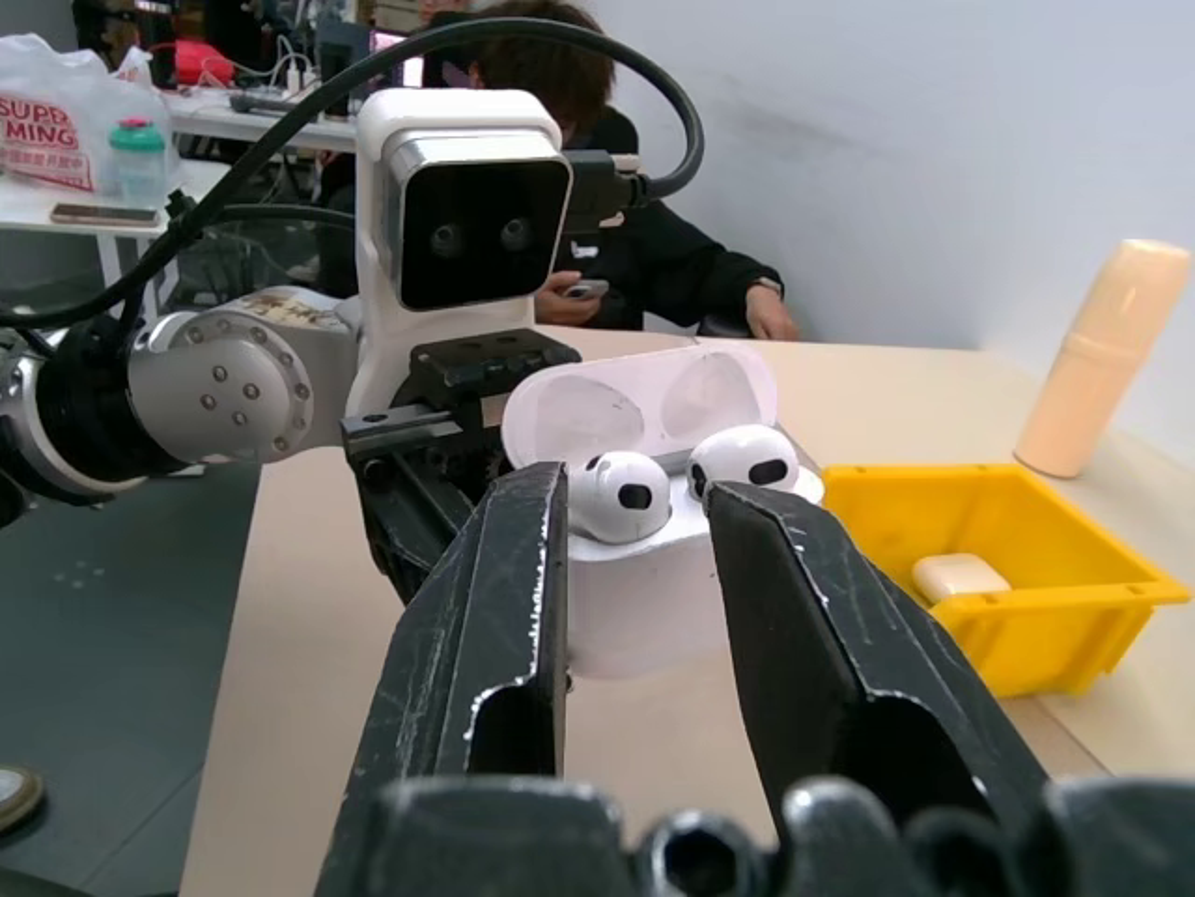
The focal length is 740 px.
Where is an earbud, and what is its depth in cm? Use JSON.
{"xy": [620, 503], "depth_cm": 11.6}
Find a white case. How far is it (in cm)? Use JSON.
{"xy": [645, 598], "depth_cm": 12.4}
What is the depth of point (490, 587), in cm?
6.7
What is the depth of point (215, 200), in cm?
22.4
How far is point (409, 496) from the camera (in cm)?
16.1
